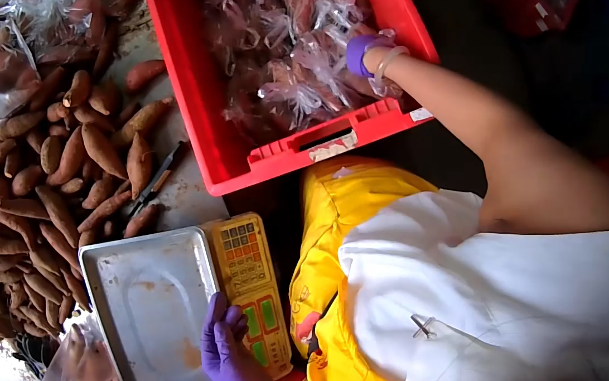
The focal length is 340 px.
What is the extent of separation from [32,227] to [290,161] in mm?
541

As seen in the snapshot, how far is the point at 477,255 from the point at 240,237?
44.8 cm

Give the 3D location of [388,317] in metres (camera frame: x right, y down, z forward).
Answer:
(0.058, 0.084, 0.213)

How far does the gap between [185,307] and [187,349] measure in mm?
88

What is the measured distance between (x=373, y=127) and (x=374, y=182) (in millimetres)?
85

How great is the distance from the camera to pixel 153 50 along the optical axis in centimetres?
59.6

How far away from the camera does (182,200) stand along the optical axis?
0.61 metres

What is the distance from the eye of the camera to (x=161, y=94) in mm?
591

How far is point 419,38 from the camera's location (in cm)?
47.6

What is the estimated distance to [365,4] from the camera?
0.72 meters

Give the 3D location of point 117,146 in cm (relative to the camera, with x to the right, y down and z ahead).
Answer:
(-34.3, -7.9, 56.2)

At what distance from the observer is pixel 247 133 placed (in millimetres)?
717

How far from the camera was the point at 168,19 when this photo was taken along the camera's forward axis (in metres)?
0.58

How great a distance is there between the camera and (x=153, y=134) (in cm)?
59.7

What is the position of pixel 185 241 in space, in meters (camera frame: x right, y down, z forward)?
(-0.188, 0.083, 0.521)

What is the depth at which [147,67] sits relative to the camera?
56.1 centimetres

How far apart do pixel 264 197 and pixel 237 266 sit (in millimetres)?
584

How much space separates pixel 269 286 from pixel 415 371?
449 millimetres
